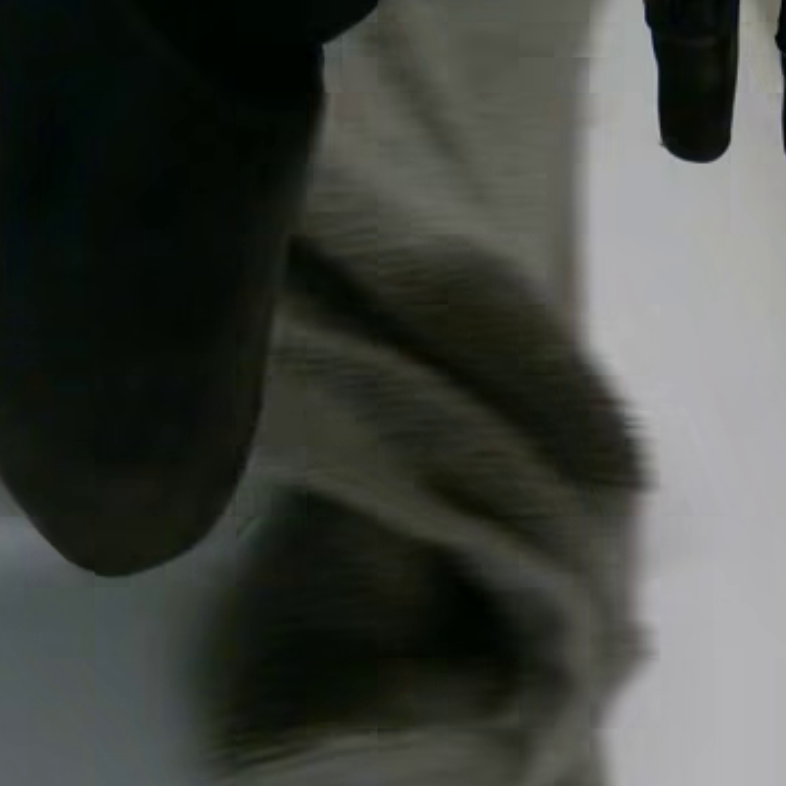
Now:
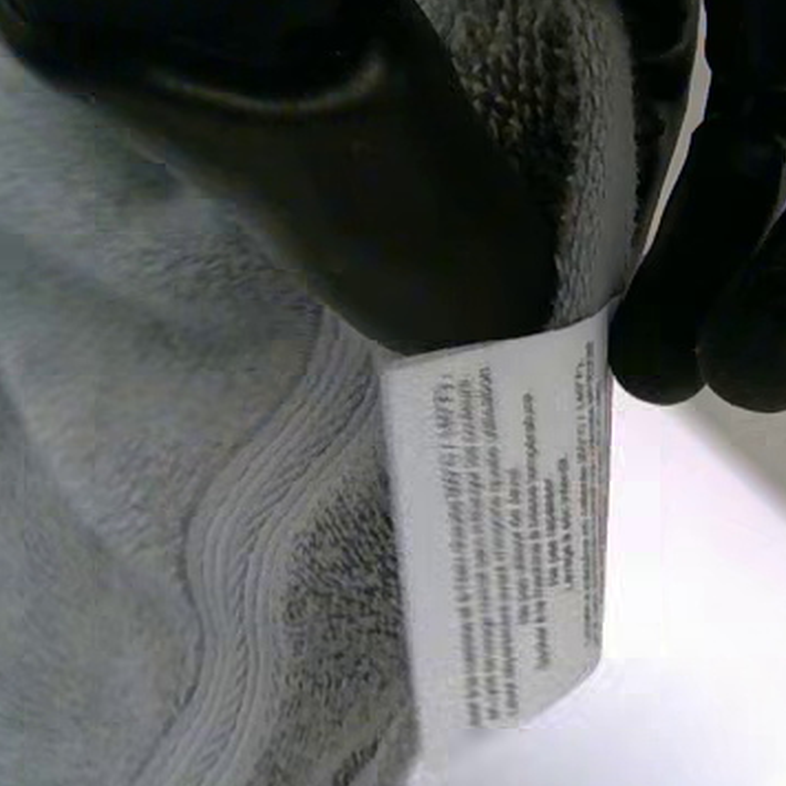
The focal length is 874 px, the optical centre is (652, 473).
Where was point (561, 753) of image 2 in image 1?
[719, 494]
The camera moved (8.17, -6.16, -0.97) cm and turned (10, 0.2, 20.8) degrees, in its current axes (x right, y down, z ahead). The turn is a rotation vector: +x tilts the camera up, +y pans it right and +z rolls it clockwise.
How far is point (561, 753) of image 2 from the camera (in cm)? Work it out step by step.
Match in image 1: (719, 494)
Lens distortion: small
Without the rotation = (719, 494) rotated by (-10, -0.2, -20.8) degrees = (748, 620)
Parallax in x = 748 - 561 = 187 px
Pixels from centre = 748 - 652 = 96 px
Depth = (focal length × move right - pixels from centre × move ahead) / parallax = (874 × 8.17 - 96 × (-0.97)) / 187 = (7140.58 - (-93.12)) / 187 = 7233.7 / 187 = 38.7 cm
